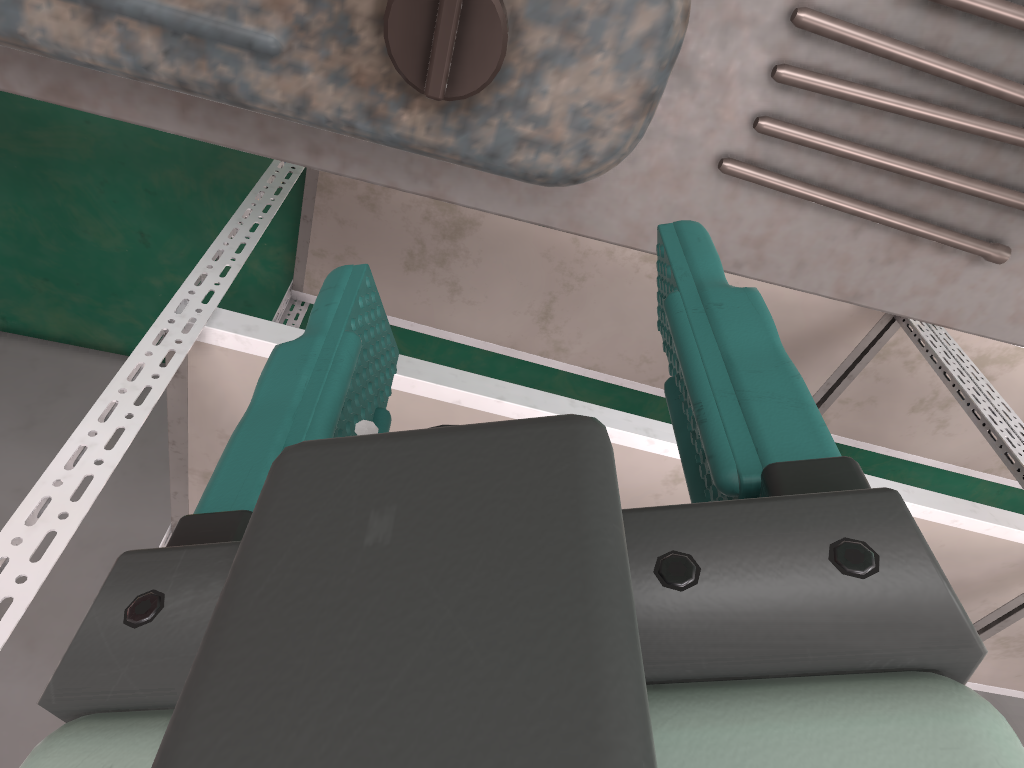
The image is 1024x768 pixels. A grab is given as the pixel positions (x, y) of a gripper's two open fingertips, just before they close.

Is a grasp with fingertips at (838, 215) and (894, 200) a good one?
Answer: No

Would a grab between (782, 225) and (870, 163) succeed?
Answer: No

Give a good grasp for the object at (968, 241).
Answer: [[850, 230], [883, 184]]

